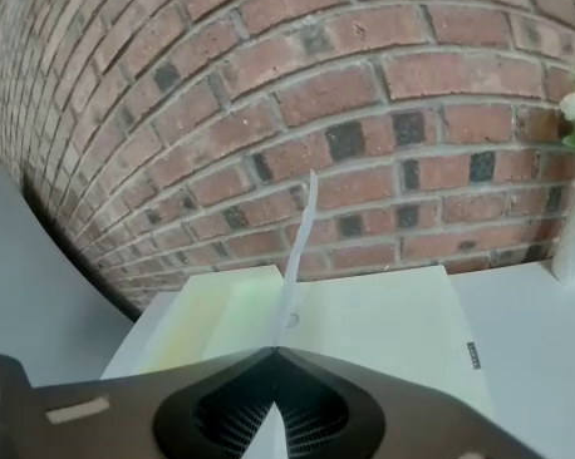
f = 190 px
Operator: Checking: how far is the surface at (216, 93) from my camera right now?
Robot: 21.2 centimetres
Operator: Checking: how far is the folder at pixel (381, 321) from my camera right now?
Robot: 24.6 centimetres
Operator: Checking: how far is the surface at (303, 337) from my camera right now?
Robot: 26.8 centimetres
Operator: Checking: how far is the surface at (289, 139) from my camera right now?
Robot: 23.3 centimetres
Operator: Checking: how far is the surface at (180, 147) from my camera right now?
Robot: 26.0 centimetres
